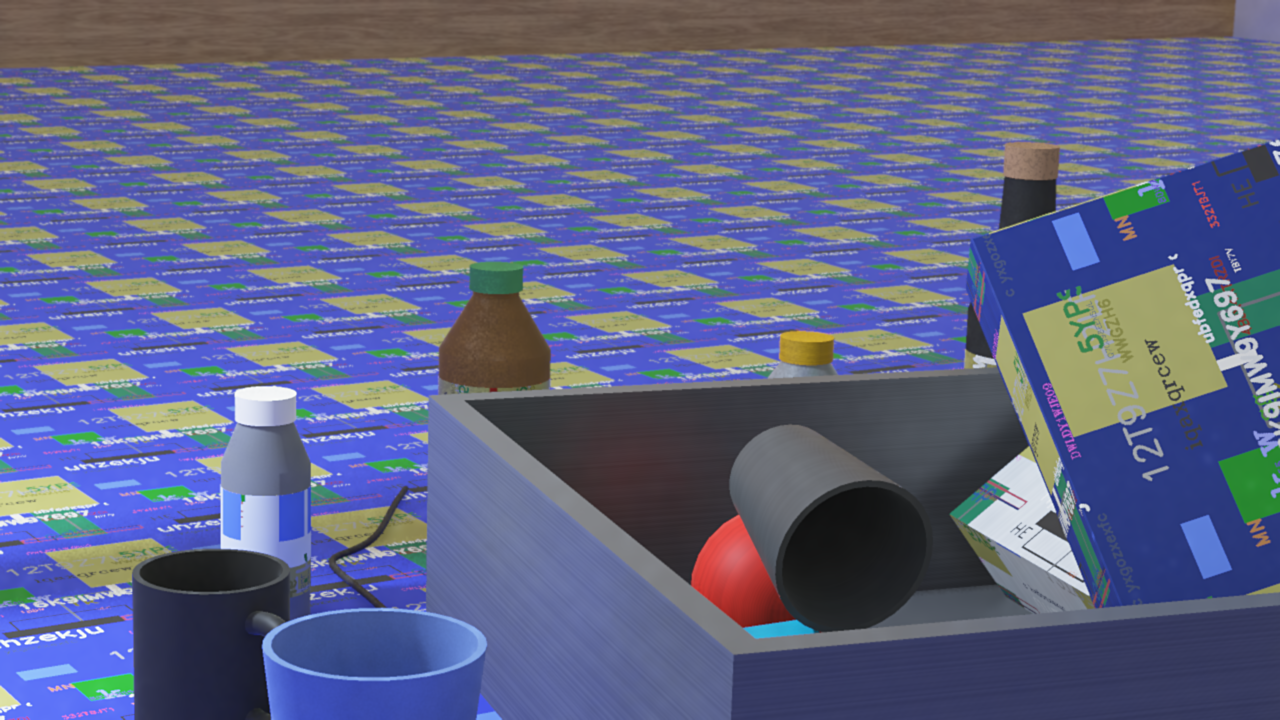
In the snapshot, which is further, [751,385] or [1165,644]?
[751,385]

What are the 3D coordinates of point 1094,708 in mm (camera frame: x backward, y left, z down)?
(-890, -165, 127)

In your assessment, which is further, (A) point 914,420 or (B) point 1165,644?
(A) point 914,420

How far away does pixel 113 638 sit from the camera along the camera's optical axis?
119.8 cm

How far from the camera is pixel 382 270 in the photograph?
2212 mm

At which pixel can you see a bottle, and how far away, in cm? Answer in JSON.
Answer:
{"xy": [269, 487], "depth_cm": 120.4}

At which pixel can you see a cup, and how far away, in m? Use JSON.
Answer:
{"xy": [837, 540], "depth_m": 1.080}

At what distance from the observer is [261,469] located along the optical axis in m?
1.202

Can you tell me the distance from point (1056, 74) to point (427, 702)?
361.3cm

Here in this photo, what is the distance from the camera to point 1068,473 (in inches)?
40.95

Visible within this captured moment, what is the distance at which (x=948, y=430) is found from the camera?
1.290 meters

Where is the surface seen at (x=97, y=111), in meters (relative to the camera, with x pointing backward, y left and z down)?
(-3.340, 0.740, -0.339)

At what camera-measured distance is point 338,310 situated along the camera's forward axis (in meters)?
2.024

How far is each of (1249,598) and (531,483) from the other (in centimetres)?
30.6

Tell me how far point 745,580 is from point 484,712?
0.134 meters

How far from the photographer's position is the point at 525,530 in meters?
1.058

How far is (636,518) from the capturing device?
123.9 centimetres

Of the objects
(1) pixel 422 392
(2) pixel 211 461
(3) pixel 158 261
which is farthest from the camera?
(3) pixel 158 261

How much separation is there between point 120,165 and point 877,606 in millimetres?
1946
